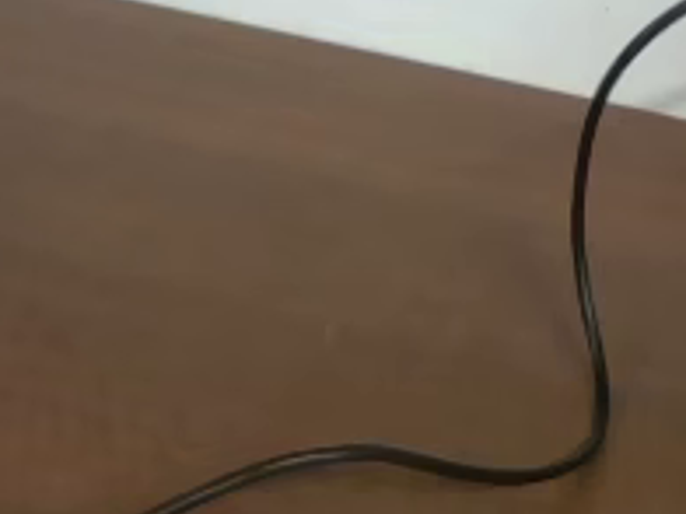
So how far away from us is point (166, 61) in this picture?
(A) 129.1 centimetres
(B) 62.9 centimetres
(B) 62.9 centimetres
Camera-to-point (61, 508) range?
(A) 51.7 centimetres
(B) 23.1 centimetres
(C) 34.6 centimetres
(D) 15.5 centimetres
(C) 34.6 centimetres
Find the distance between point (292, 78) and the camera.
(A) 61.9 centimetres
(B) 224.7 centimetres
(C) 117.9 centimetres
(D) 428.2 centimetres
(A) 61.9 centimetres
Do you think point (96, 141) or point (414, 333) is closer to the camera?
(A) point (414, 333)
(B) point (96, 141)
(A) point (414, 333)
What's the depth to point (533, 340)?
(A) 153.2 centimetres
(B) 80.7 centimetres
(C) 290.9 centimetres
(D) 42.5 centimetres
(D) 42.5 centimetres
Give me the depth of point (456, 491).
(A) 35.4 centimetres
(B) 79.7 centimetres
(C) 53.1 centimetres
(A) 35.4 centimetres
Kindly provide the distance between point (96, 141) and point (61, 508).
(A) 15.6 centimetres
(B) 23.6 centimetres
(B) 23.6 centimetres
